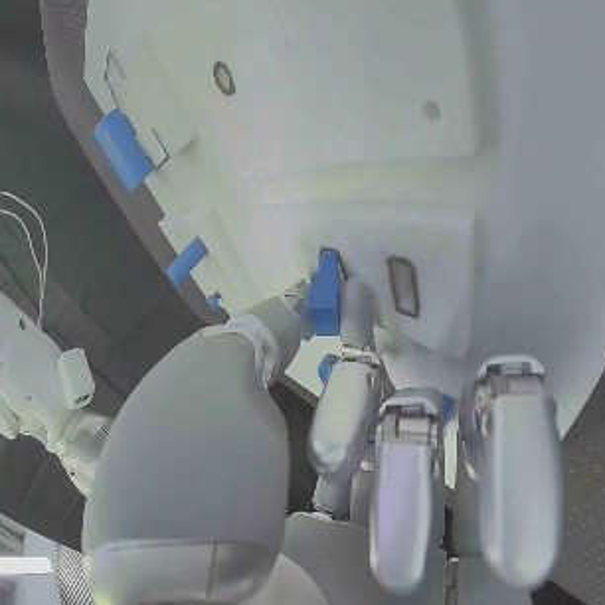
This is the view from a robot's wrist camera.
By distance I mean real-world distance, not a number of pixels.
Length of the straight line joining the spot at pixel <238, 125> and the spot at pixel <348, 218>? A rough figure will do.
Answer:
0.06 m
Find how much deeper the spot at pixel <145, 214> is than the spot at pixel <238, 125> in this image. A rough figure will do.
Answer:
0.30 m
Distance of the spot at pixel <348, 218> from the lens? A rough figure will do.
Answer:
0.10 m
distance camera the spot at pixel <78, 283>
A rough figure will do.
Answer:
0.82 m
